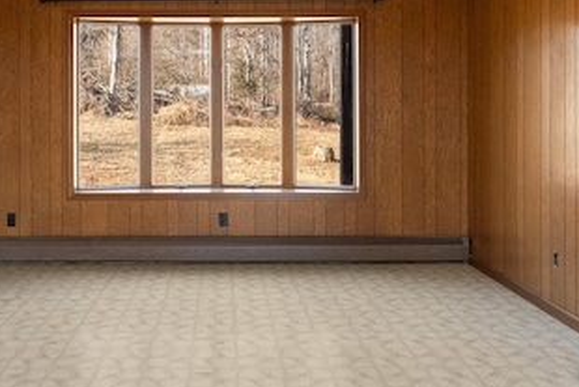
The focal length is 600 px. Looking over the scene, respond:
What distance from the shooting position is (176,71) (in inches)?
203

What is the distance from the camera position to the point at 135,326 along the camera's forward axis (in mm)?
3590

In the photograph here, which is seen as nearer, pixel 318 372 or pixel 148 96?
pixel 318 372

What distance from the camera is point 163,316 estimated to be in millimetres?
3766

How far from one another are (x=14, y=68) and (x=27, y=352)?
2.72m

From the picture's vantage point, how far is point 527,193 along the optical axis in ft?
14.2

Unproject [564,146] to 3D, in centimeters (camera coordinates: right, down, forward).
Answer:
(165, -30, 383)

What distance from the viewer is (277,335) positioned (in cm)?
353

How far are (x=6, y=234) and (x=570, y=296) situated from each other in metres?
4.22

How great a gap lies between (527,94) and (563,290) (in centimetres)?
130

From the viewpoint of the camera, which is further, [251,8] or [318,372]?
[251,8]

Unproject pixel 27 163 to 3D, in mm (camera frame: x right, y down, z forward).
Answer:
(-2259, -257, 4929)

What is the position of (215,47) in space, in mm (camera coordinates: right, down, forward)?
(-657, -1285, 5117)

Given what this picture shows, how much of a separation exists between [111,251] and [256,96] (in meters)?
1.83

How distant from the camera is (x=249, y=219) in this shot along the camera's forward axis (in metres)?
5.22

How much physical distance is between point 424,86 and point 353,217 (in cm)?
128

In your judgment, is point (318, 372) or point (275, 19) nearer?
point (318, 372)

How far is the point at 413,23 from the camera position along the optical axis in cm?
515

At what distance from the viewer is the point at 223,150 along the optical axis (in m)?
5.27

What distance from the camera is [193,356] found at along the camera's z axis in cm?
319

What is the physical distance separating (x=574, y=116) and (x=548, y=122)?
0.95 ft
